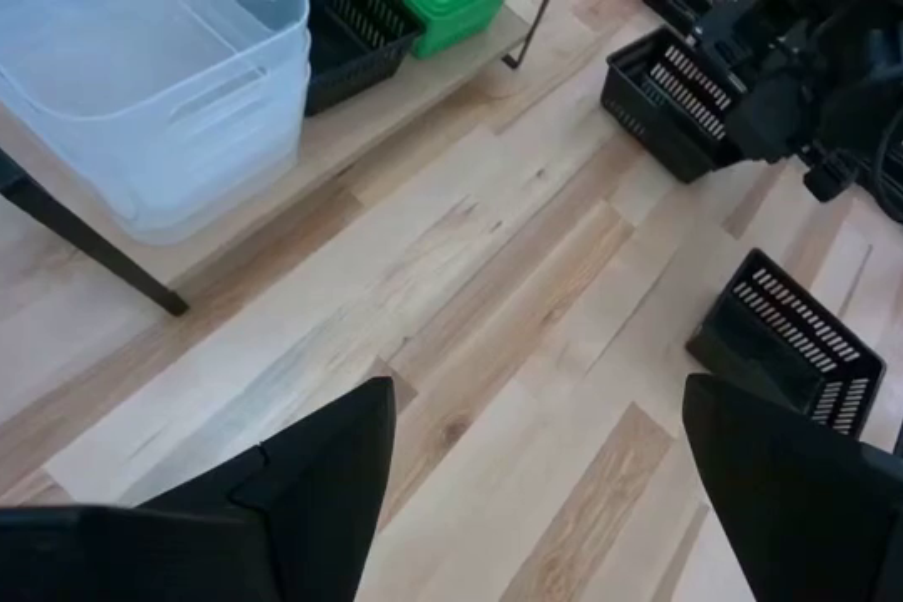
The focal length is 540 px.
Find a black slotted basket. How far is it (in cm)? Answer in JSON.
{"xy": [669, 117], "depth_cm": 51.5}
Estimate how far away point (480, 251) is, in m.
0.46
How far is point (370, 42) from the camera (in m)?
0.43
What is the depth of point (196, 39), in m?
0.40
